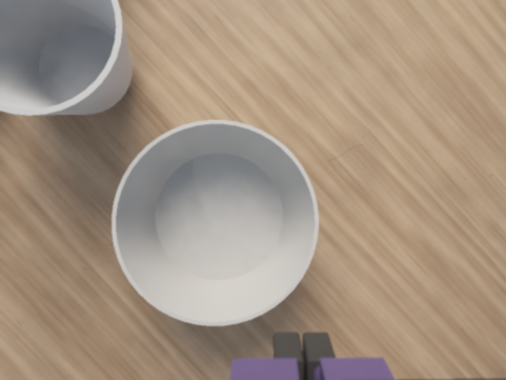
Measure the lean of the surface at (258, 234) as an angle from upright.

90 degrees

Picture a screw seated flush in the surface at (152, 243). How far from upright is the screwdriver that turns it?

73 degrees

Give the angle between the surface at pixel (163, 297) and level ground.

75 degrees

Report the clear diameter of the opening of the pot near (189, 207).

4.5 in

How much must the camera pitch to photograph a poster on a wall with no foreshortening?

87 degrees

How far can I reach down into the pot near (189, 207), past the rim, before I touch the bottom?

1.8 in

